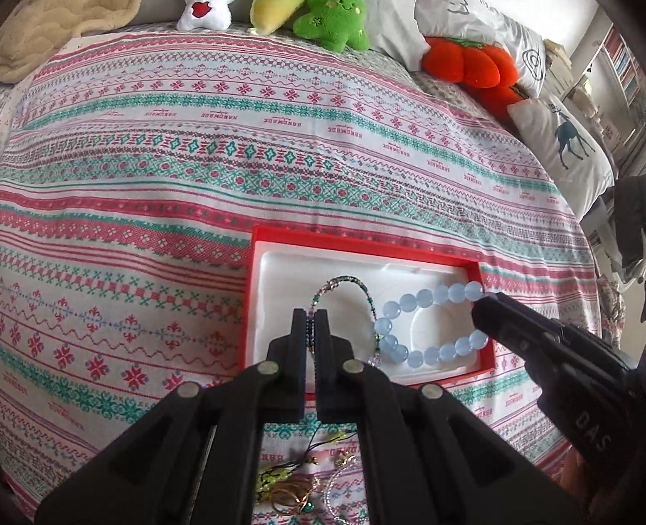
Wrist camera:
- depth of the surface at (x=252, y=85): 23.9 centimeters
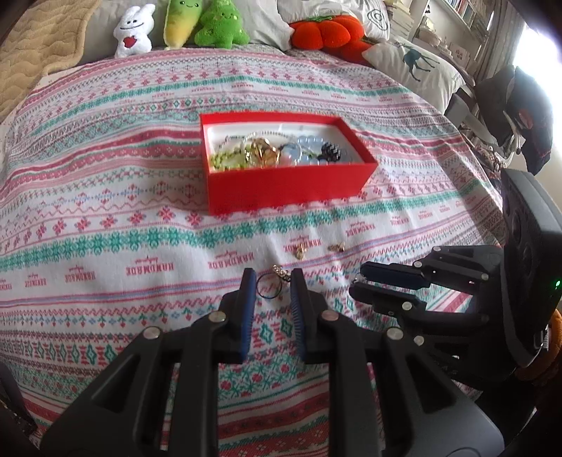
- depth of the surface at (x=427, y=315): 9.9 centimeters
